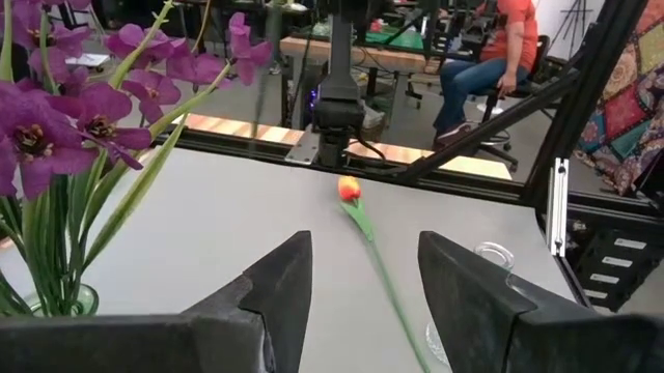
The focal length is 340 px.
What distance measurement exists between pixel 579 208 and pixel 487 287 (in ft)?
2.096

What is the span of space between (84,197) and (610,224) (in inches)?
28.06

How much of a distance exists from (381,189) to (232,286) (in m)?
0.534

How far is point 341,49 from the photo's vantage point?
55.9 centimetres

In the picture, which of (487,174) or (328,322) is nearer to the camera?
(328,322)

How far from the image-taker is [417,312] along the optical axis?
1.255 ft

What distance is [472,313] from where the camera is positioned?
0.073 m

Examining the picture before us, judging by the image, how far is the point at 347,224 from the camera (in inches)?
19.97

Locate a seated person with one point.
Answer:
(488, 52)

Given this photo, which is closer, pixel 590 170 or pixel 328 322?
pixel 328 322

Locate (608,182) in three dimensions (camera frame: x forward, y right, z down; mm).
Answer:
(2531, 2083, -53)

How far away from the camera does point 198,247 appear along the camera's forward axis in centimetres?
44.4

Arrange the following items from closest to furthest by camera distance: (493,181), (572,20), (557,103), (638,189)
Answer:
(557,103)
(493,181)
(638,189)
(572,20)

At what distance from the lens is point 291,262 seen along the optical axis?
0.265ft

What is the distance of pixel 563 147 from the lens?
51.9 centimetres

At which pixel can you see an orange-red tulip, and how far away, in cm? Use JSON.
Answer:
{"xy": [349, 189], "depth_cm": 55.0}

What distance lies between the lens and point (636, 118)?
7.764 ft

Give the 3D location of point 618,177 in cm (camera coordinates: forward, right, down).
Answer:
(242.1, 206.9, -8.9)

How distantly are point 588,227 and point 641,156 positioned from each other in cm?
233.3
